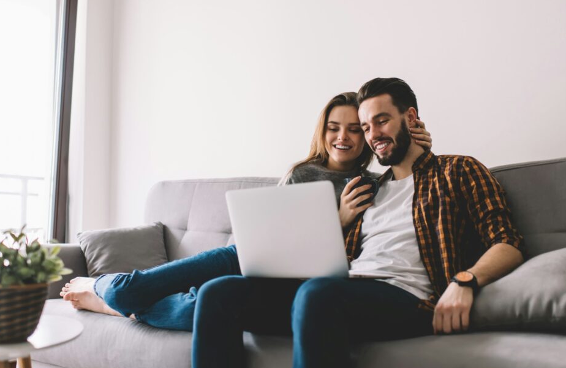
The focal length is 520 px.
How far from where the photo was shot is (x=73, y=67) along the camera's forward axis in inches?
127

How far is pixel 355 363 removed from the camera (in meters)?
1.23

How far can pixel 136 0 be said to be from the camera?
327 centimetres

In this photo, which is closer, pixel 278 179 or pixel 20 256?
pixel 20 256

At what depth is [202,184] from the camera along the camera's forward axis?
2.45 m

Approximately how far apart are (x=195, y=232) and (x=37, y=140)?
180 cm

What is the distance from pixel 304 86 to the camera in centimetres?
252

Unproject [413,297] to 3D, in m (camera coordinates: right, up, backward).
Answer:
(0.34, -0.29, -1.37)

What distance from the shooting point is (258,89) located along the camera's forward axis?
8.82 feet

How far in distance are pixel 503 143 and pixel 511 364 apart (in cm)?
110

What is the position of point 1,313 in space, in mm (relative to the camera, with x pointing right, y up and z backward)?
(-558, -257, -1023)

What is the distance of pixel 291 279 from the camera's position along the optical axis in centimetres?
145

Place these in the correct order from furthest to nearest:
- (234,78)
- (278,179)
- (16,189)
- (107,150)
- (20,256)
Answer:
(16,189) → (107,150) → (234,78) → (278,179) → (20,256)

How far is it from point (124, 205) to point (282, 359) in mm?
2167

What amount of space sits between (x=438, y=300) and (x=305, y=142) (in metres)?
1.25

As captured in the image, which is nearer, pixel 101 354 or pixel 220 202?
pixel 101 354

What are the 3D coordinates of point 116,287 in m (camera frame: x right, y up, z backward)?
(-0.50, -0.31, -1.55)

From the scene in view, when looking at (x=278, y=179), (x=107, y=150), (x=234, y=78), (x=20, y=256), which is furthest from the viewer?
(x=107, y=150)

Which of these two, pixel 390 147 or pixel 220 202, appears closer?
pixel 390 147

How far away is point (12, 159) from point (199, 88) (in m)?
1.56

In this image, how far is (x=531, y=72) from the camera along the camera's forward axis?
191cm

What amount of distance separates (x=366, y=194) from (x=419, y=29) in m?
0.88

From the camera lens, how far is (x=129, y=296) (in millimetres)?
1553
